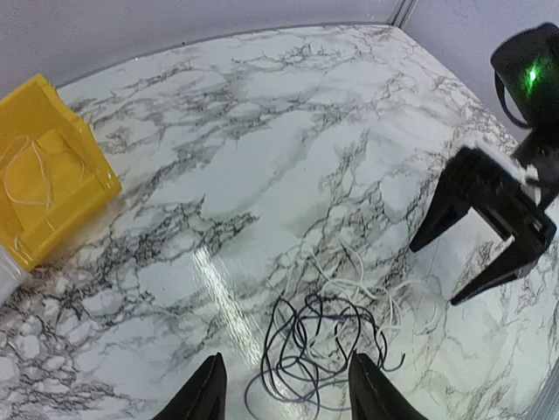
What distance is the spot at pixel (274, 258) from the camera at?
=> Approx. 26.4 cm.
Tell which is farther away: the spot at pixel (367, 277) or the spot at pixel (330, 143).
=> The spot at pixel (330, 143).
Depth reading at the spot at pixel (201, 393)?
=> Approx. 6.7 cm.
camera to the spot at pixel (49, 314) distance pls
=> Approx. 19.7 cm.
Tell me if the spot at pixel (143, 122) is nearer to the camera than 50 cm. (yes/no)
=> Yes.
